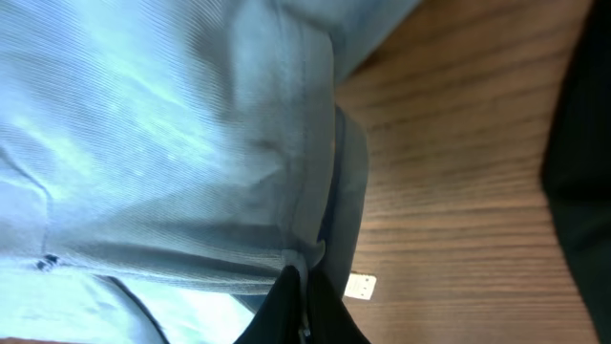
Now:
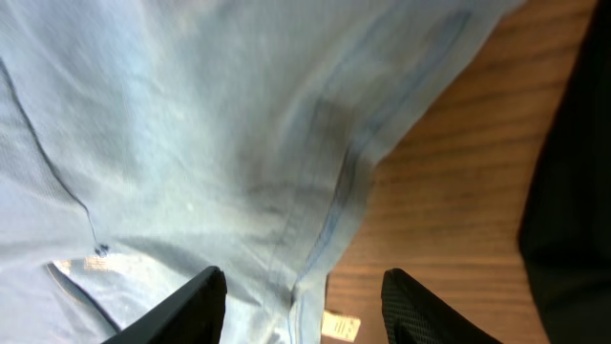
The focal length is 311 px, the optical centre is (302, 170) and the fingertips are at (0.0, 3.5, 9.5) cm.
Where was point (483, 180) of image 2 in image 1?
[499, 111]
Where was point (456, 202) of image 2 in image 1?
[470, 139]
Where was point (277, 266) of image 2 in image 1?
[285, 219]
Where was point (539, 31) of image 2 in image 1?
out of view
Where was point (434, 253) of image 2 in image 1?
[450, 199]
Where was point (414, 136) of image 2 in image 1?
[419, 68]
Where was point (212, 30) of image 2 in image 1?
out of view
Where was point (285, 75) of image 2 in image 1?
out of view
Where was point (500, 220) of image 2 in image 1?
[520, 156]
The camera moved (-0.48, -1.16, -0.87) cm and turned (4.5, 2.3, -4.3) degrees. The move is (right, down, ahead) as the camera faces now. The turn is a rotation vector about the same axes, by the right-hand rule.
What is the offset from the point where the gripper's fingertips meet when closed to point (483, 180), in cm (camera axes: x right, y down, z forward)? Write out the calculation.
In image 1: (499, 111)
Lens distortion: small
With the camera's turn undone = (499, 111) rotated by (-4.5, -2.3, 4.3) degrees = (483, 151)
Shift in y = 151 − 180 = -29 px
Pixels from centre = 151 − 170 = -19 px
Depth = (focal length × move down − pixels from centre × move ahead) / shift = (311 × (-1.16) − (-19) × (-0.87)) / (-29) = (-360.76 − 16.53) / (-29) = -377.29 / (-29) = 13.0 cm
Right of the camera = (x − centre x) × depth / focal length = (483 − 302) × 13.0 / 311 = 7.6 cm
Down from the camera = (y − centre y) × depth / focal length = (180 − 170) × 13.0 / 311 = 0.4 cm
From the fingertips = (right, down, depth) − fingertips = (7.6, 0.4, 13.0) − (0.0, 3.5, 9.5) = (7.6, -3.1, 3.5) cm
Between the fingers? no
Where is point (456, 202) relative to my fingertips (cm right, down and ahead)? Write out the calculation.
In image 1: (470, 139)
Lens distortion: small
With the camera's turn undone = (470, 139) rotated by (-4.5, -2.3, 4.3) degrees = (455, 176)
Shift in y = 176 − 202 = -26 px
Pixels from centre = 176 − 170 = 6 px
Depth = (focal length × move down − pixels from centre × move ahead) / shift = (311 × (-1.16) − 6 × (-0.87)) / (-26) = (-360.76 − (-5.22)) / (-26) = -355.54 / (-26) = 13.7 cm
Right of the camera = (x − centre x) × depth / focal length = (456 − 302) × 13.7 / 311 = 6.8 cm
Down from the camera = (y − centre y) × depth / focal length = (202 − 170) × 13.7 / 311 = 1.4 cm
From the fingertips = (right, down, depth) − fingertips = (6.8, 1.4, 13.7) − (0.0, 3.5, 9.5) = (6.8, -2.1, 4.2) cm
Between the fingers? no
